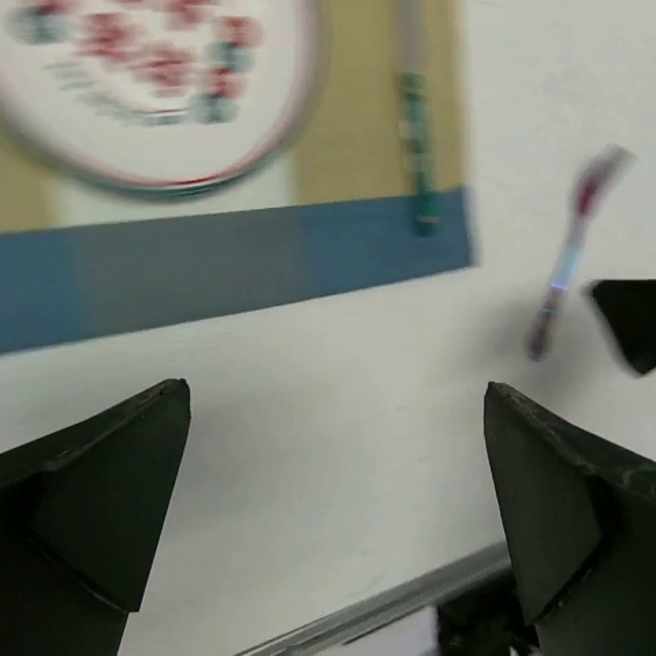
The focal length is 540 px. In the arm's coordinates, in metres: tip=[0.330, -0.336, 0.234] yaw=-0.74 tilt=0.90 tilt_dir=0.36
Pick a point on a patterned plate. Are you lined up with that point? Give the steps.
Patterned plate: at (131, 82)
Spot straight below the gripper: (176, 324)
Error right in the picture ≈ -0.022 m
Error up in the picture ≈ 0.141 m
Picture right, in the arm's axes = (cos(yaw), sin(yaw)) = (cos(-0.74), sin(-0.74)) = (0.738, -0.674)
Picture up, in the arm's axes = (-sin(yaw), cos(yaw)) = (0.674, 0.738)
Move = error right × picture right + error up × picture up = -0.022 × (0.738, -0.674) + 0.141 × (0.674, 0.738) = (0.079, 0.119) m
Goal = tip + move = (0.330, -0.336) + (0.079, 0.119) = (0.409, -0.217) m
Length of the move = √(0.079² + 0.119²) = 0.143 m
Lined up (within 0.02 m)? 0.143 ≥ 0.02, so no
